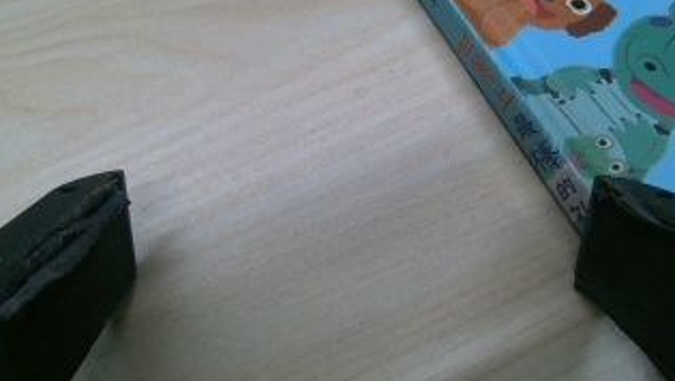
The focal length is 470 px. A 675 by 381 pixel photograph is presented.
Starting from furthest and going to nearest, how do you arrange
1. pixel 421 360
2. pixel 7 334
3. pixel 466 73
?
pixel 466 73
pixel 421 360
pixel 7 334

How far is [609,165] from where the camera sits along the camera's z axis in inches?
3.84

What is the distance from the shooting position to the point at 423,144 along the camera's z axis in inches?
4.44

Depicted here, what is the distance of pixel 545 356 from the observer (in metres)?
0.10

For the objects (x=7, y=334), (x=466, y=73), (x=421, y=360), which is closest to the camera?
(x=7, y=334)

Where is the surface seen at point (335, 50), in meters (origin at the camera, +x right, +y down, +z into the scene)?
(-0.001, -0.038, 0.123)

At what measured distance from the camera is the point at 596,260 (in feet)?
0.28

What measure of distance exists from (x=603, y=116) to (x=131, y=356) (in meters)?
0.11

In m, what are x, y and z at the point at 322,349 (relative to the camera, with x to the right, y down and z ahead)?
(-0.003, 0.031, 0.093)

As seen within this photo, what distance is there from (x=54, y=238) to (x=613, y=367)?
102 millimetres

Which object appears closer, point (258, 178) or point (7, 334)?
point (7, 334)

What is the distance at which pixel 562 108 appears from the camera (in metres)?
0.11

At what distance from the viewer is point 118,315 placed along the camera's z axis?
94 millimetres

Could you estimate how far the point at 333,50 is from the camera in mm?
123

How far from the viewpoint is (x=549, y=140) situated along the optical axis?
10.7 cm

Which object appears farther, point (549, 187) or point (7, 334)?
point (549, 187)

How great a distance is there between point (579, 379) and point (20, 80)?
14.7 cm

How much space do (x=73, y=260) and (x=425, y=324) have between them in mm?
66

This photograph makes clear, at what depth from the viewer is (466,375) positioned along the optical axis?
93 millimetres

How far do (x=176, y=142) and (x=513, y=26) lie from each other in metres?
0.09

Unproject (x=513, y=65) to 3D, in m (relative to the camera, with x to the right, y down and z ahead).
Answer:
(0.043, -0.031, 0.115)
